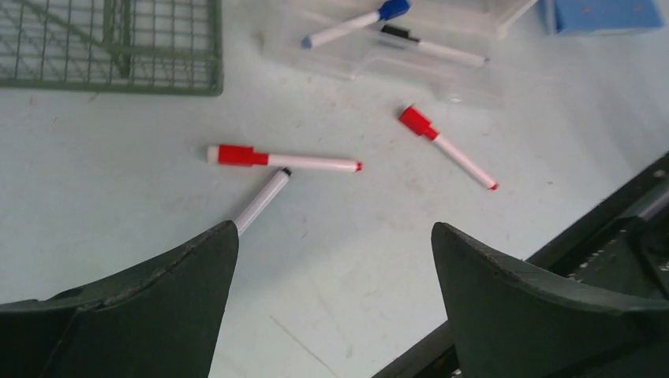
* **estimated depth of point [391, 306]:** 254 millimetres
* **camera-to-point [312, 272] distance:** 242 millimetres
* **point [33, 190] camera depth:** 204 millimetres
